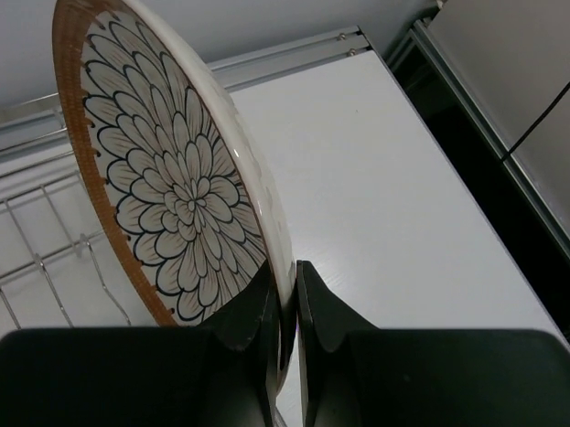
nearer the camera, the point at (318, 336) or the point at (262, 37)	The point at (318, 336)
nearer the camera, the point at (124, 44) or the point at (389, 237)	The point at (124, 44)
nearer the camera, the point at (513, 385) or the point at (367, 133)	The point at (513, 385)
camera depth of the point at (89, 302)	32 centimetres
Euclidean the point at (262, 37)–the point at (318, 336)	50 centimetres
